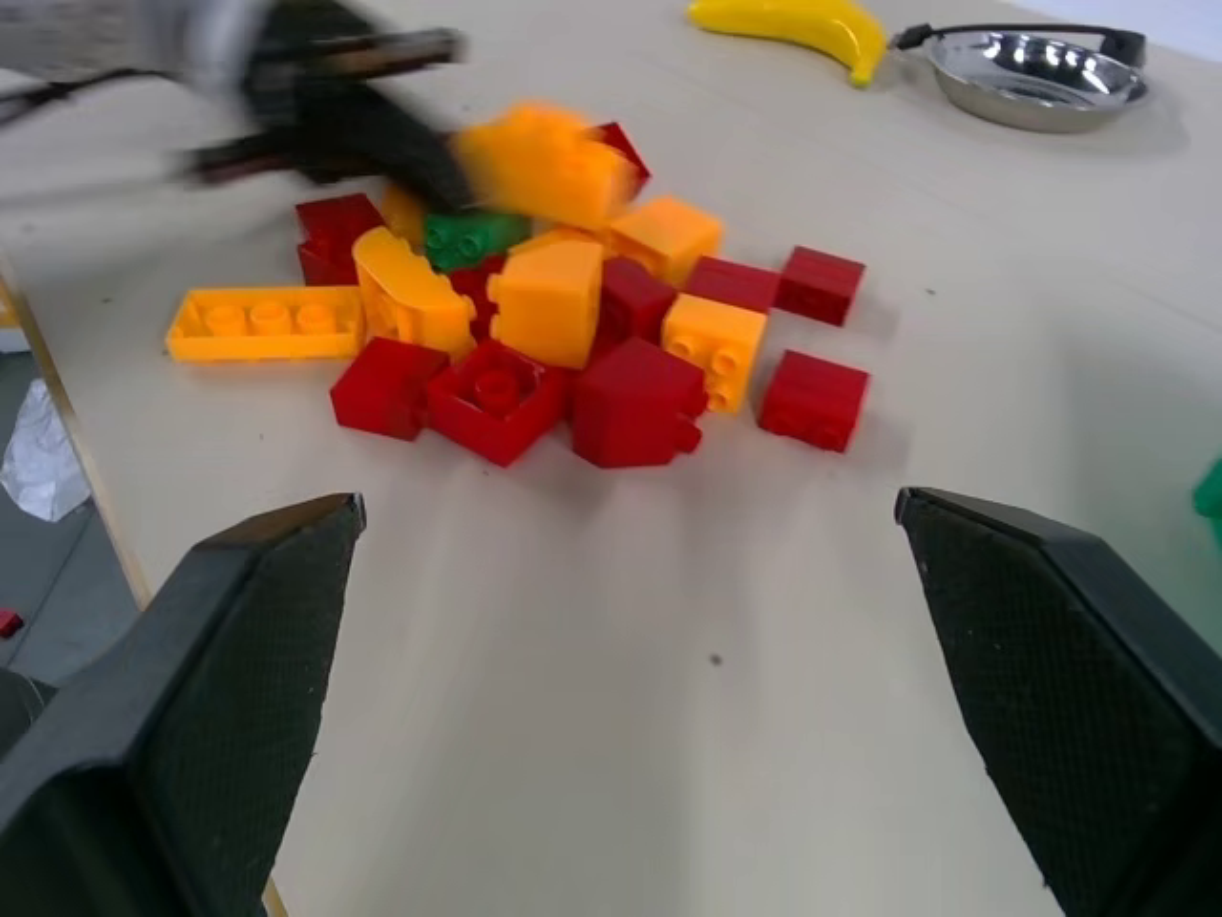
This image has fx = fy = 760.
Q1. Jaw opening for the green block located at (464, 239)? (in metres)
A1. 0.02 metres

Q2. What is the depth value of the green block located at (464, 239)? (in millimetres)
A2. 284 millimetres

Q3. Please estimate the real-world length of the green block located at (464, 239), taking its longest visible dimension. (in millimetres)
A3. 37 millimetres

